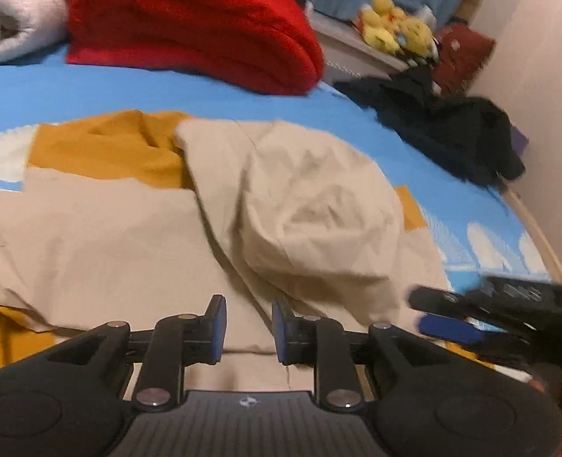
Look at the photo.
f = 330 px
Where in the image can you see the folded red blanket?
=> [190, 21]
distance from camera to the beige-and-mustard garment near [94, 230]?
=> Approx. 24.3 cm
